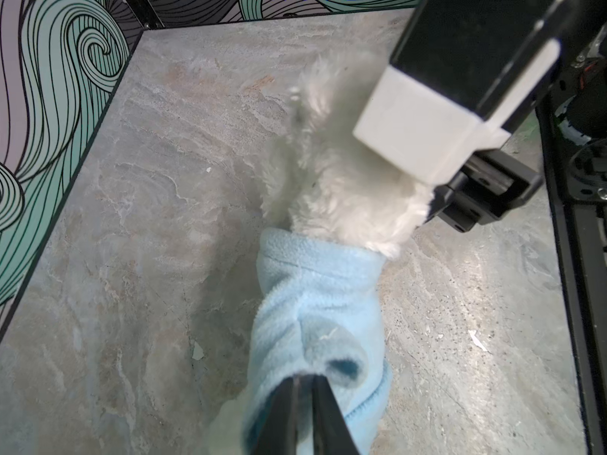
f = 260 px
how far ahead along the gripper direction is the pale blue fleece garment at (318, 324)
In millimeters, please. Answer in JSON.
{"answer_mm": 17}
